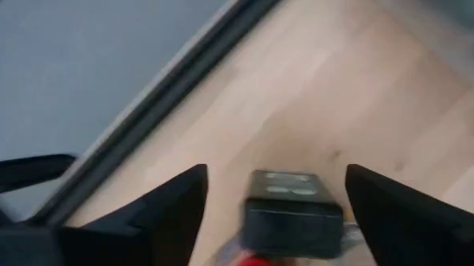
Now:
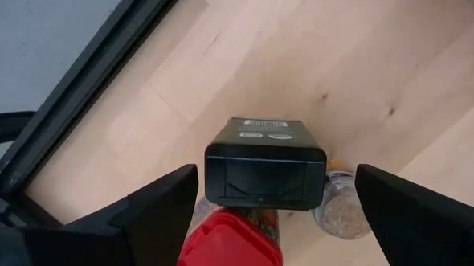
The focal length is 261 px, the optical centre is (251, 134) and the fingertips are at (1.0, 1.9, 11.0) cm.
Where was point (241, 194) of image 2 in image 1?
[270, 243]
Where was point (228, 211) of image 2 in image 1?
[257, 258]
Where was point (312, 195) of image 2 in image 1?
[331, 246]
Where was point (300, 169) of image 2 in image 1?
[320, 222]
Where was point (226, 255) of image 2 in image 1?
out of view
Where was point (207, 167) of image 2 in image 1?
[242, 218]
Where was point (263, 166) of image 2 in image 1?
[288, 219]
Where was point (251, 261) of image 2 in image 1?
out of view
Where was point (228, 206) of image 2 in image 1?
[258, 253]
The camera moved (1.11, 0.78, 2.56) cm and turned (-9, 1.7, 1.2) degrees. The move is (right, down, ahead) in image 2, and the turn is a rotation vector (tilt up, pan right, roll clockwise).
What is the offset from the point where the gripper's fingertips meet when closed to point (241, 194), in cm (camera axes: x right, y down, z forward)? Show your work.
Same point in image 1: (270, 243)
Lens distortion: small
Corrected for the turn = (270, 243) rotated by (9, -1.7, -1.2) degrees = (263, 197)
Disparity in x = 263 - 241 = 22 px
Pixels from centre = 263 - 251 = 12 px
Depth = (focal length · move right - pixels from centre · move ahead) / disparity = (261 · 1.11 - 12 · 2.56) / 22 = (289.71 - 30.72) / 22 = 258.99 / 22 = 11.8 cm
Right of the camera = (x - centre x) · depth / focal length = (241 - 251) · 11.8 / 261 = -0.5 cm
Down from the camera = (y - centre y) · depth / focal length = (194 - 134) · 11.8 / 261 = 2.7 cm
Offset = (right, down, depth) - fingertips = (-0.5, 2.7, 11.8) - (1.0, 1.9, 11.0) = (-1.5, 0.8, 0.8) cm
Would closing now pinch that exact spot? maybe
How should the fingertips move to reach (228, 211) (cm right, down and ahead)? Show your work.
Same point in image 1: (257, 258)
Lens distortion: small
Corrected for the turn = (257, 258) rotated by (9, -1.7, -1.2) degrees = (251, 211)
Disparity in x = 251 - 228 = 23 px
Pixels from centre = 251 - 251 = 0 px
Depth = (focal length · move right - pixels from centre · move ahead) / disparity = (261 · 1.11 - 0 · 2.56) / 23 = (289.71 - 0) / 23 = 289.71 / 23 = 12.6 cm
Right of the camera = (x - centre x) · depth / focal length = (228 - 251) · 12.6 / 261 = -1.1 cm
Down from the camera = (y - centre y) · depth / focal length = (211 - 134) · 12.6 / 261 = 3.7 cm
Offset = (right, down, depth) - fingertips = (-1.1, 3.7, 12.6) - (1.0, 1.9, 11.0) = (-2.1, 1.8, 1.6) cm
Would closing now pinch that exact spot? no
